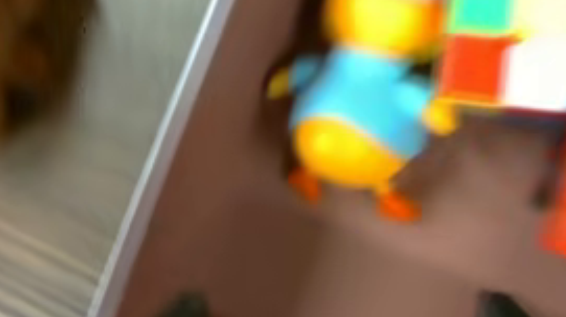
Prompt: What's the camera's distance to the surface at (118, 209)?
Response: Approx. 340 millimeters

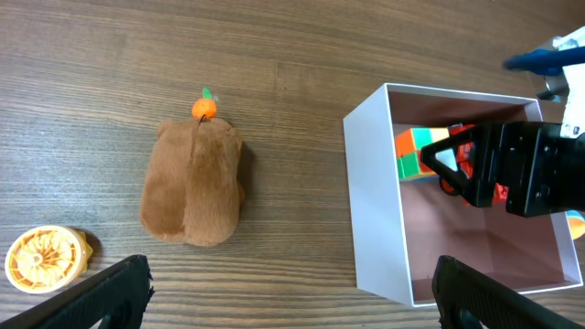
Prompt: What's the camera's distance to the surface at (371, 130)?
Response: Approx. 286 millimeters

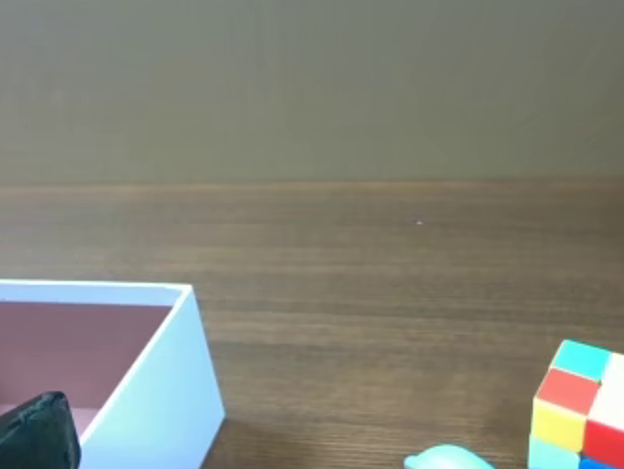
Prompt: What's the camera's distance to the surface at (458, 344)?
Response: Approx. 395 millimeters

